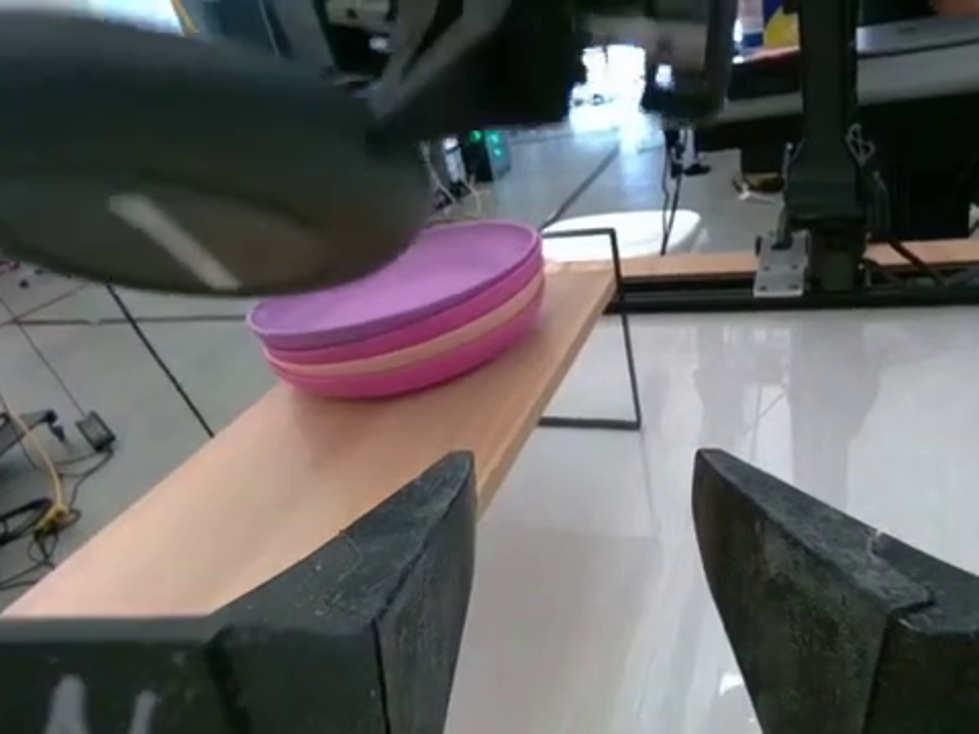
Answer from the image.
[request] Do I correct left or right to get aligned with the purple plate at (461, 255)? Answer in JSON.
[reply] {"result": "left"}
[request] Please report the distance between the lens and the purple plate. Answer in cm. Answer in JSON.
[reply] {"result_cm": 47.8}
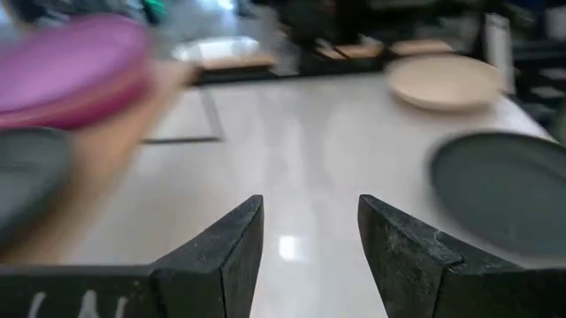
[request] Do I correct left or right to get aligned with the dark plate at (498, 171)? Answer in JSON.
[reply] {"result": "right"}
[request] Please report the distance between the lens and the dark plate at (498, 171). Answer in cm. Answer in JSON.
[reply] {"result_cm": 38.1}
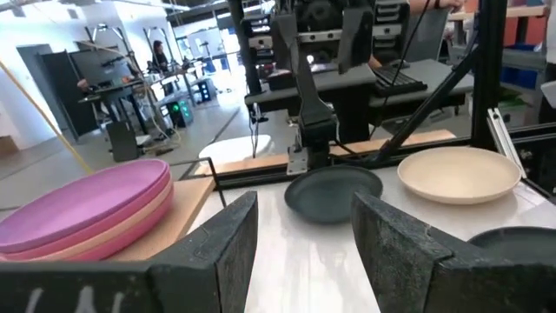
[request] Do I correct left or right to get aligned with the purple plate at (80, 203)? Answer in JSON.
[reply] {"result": "left"}
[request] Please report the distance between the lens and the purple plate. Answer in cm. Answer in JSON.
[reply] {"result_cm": 37.8}
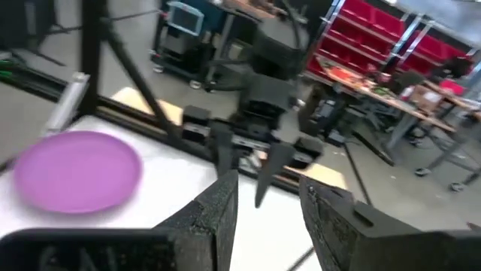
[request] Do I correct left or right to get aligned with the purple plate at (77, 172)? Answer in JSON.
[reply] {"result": "left"}
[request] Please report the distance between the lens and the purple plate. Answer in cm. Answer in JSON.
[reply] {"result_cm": 43.3}
